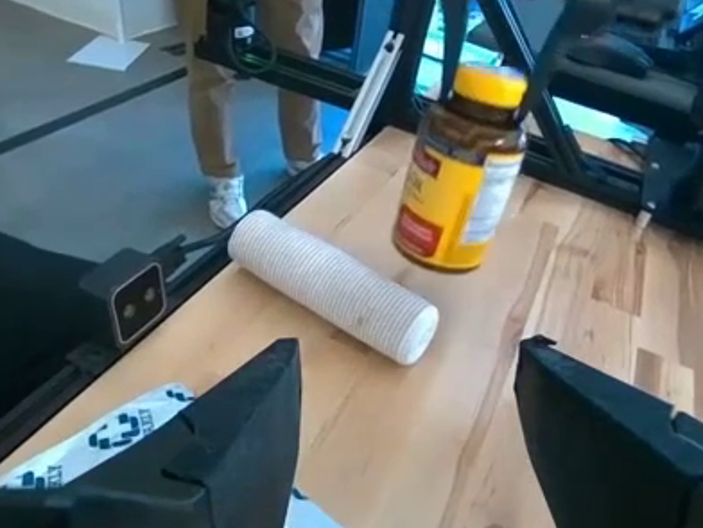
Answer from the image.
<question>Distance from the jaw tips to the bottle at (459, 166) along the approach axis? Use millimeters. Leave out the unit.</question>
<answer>269</answer>
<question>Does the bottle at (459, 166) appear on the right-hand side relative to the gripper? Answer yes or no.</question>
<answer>yes</answer>
